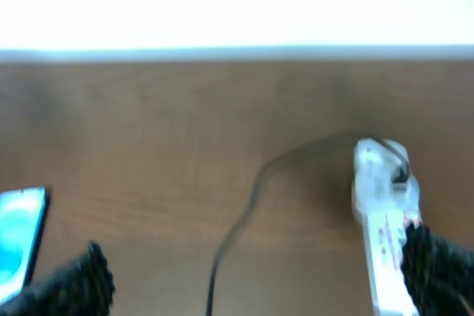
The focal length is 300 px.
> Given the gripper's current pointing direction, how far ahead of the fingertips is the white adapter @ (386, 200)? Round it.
approx. 21 centimeters
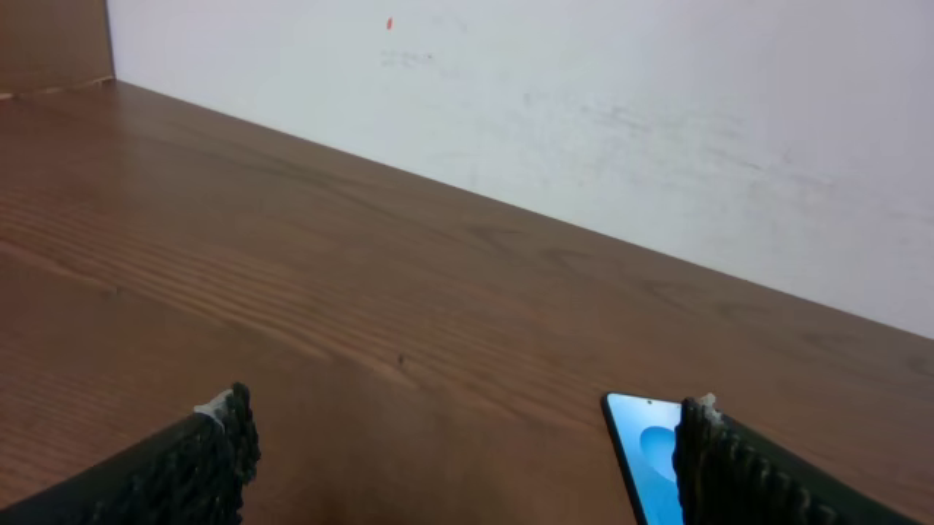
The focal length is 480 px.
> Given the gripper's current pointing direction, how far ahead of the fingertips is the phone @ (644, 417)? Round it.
approx. 19 centimeters
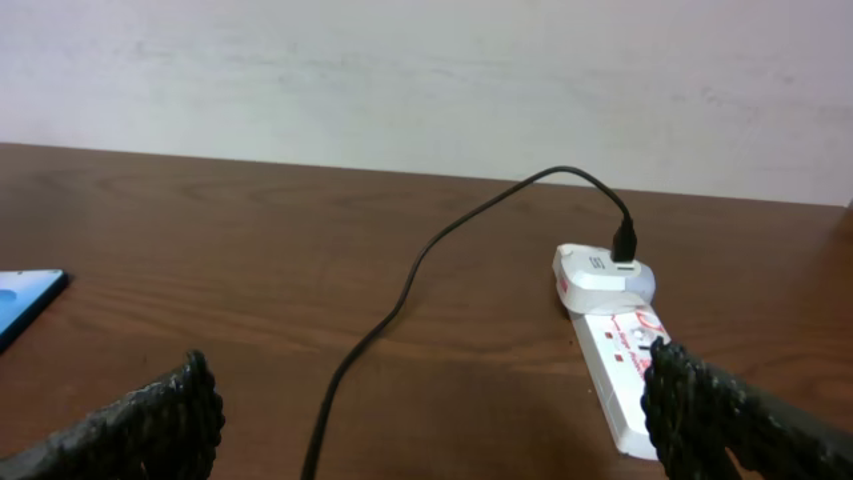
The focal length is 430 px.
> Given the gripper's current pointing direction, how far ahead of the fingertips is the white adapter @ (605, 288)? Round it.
approx. 20 centimeters
